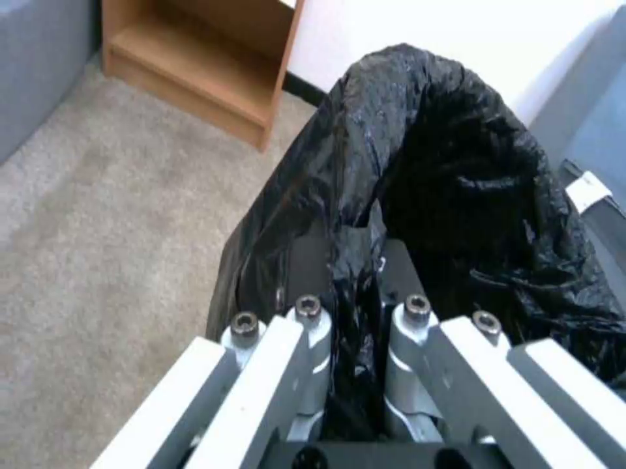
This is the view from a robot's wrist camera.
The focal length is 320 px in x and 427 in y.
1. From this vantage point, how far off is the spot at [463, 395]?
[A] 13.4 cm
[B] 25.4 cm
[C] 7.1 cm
[C] 7.1 cm
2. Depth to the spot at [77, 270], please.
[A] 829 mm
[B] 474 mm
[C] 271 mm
[B] 474 mm
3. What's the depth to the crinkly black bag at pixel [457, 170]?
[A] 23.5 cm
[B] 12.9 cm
[A] 23.5 cm
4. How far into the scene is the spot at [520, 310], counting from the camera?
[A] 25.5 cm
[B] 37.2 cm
[A] 25.5 cm
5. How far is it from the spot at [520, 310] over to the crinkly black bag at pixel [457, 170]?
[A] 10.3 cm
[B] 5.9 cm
[A] 10.3 cm
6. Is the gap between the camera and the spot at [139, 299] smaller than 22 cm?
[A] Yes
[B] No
[B] No
